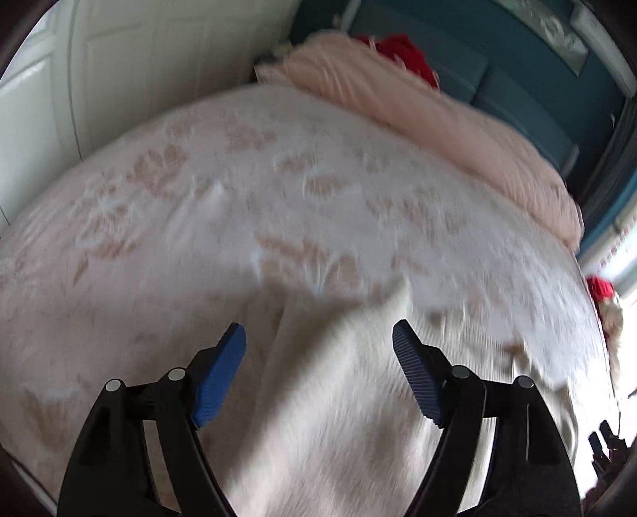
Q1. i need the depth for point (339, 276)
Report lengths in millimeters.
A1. 242 millimeters.

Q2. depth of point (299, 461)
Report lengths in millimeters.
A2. Depth: 123 millimeters.

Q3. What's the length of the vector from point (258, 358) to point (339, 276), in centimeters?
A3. Close to 11.3 centimeters.

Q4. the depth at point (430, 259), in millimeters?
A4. Maybe 309 millimeters.

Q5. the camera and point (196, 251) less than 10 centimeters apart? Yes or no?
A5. no

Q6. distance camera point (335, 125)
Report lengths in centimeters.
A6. Close to 50.7 centimeters.

